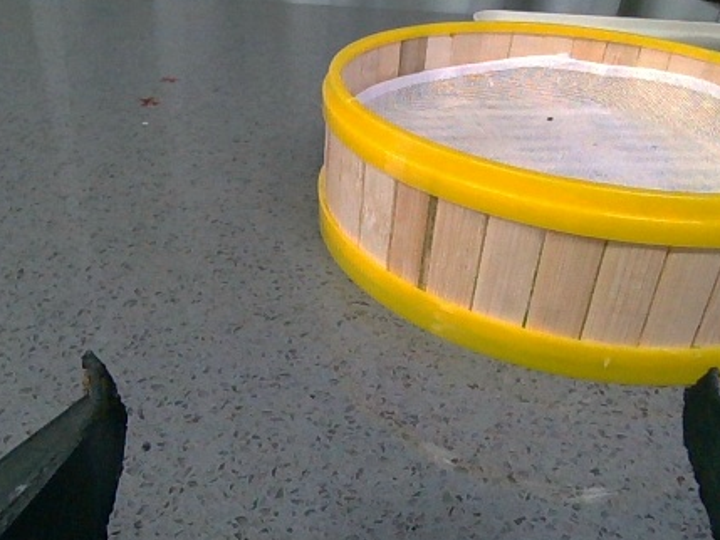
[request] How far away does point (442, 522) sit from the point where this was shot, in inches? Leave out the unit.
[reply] 6.6
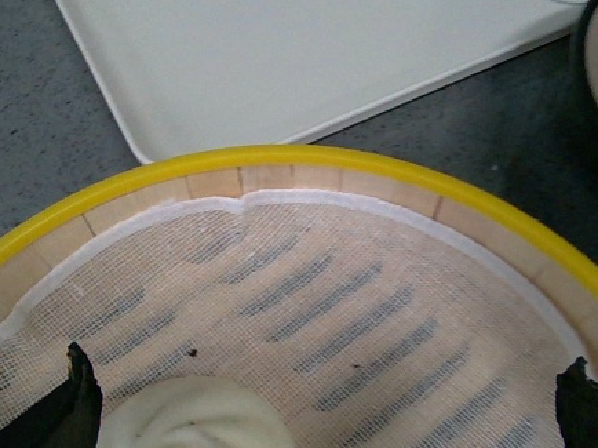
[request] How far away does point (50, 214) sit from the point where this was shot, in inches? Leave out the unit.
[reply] 6.4
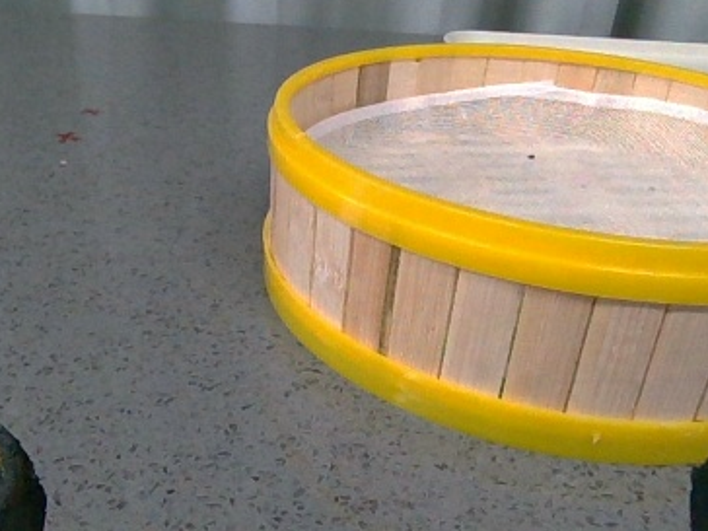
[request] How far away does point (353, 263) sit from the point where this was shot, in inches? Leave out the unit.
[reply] 9.0
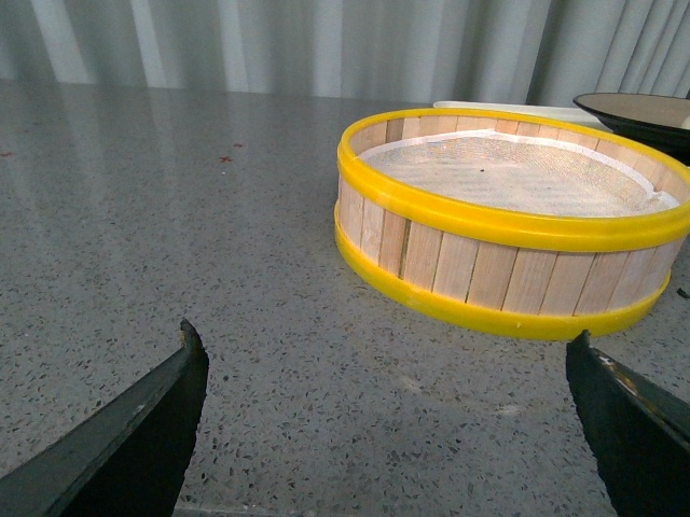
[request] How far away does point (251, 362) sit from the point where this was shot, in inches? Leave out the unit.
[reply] 7.7
